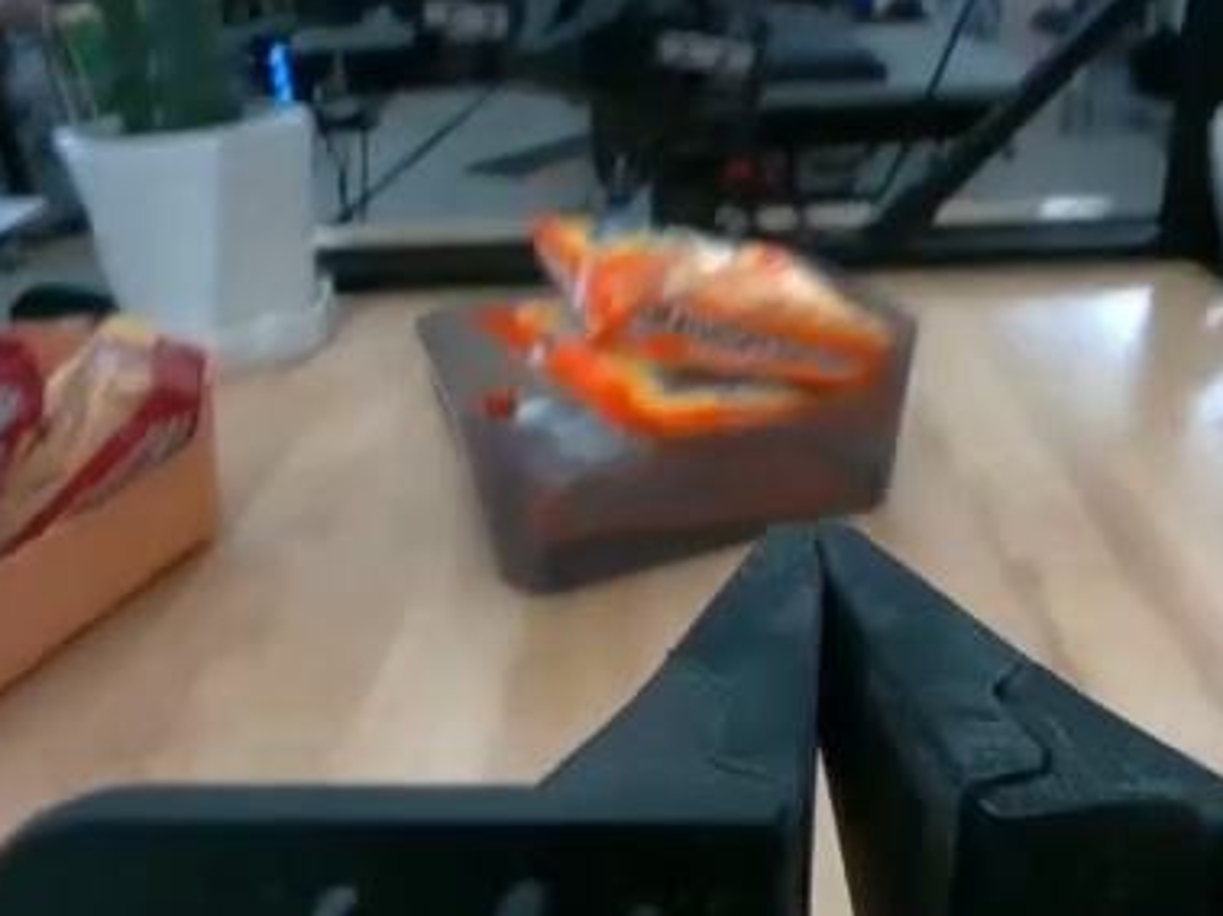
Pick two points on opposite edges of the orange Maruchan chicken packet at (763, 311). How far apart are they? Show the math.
Physical span ~ 12.9 cm
Endpoints: (573, 287), (888, 328)
Apparent span = sqrt((888 - 573)**2 + (328 - 287)**2) = 318 px
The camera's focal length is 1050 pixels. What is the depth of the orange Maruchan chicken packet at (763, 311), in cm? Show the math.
Distance from the camera = focal length * physical span / apparent span = 1050 * 12.9 / 318 = 42.6 cm
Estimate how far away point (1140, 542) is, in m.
0.42
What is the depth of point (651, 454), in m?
0.40
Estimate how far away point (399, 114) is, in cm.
114.4
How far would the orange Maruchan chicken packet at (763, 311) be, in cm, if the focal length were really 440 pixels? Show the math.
Distance from the camera = focal length * physical span / apparent span = 440 * 12.9 / 318 = 17.8 cm
